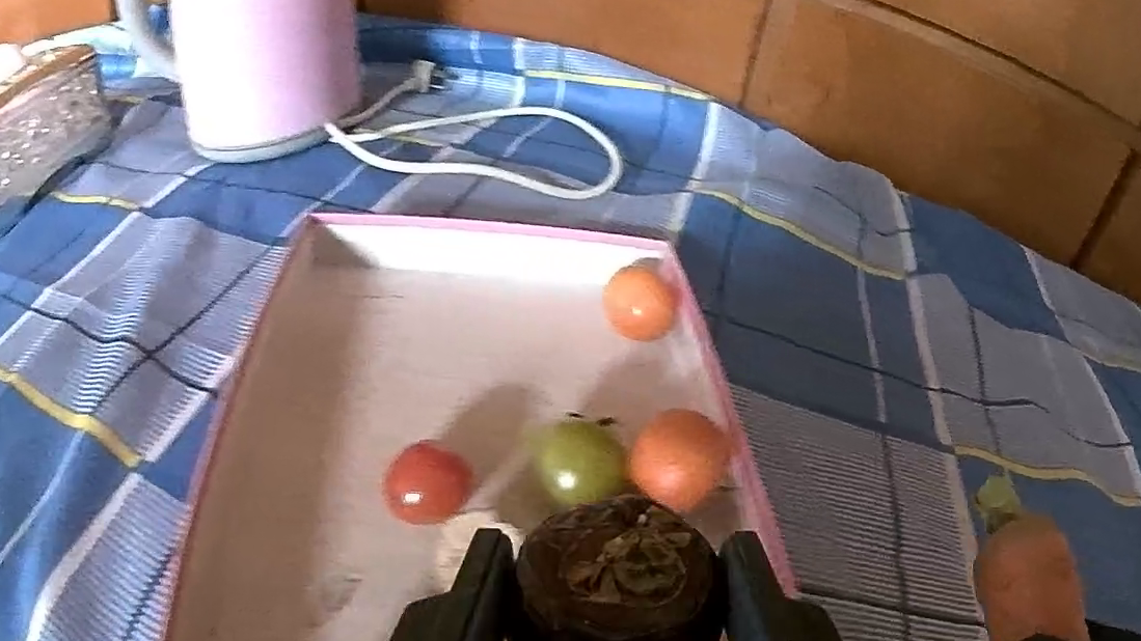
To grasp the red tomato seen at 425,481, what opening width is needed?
About 2.8 cm, judging by the image.
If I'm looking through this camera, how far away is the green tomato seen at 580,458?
Roughly 21.3 cm.
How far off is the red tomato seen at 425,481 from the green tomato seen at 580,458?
About 5.2 cm, straight-line.
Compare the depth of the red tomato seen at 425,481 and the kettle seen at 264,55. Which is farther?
I'd go with the kettle.
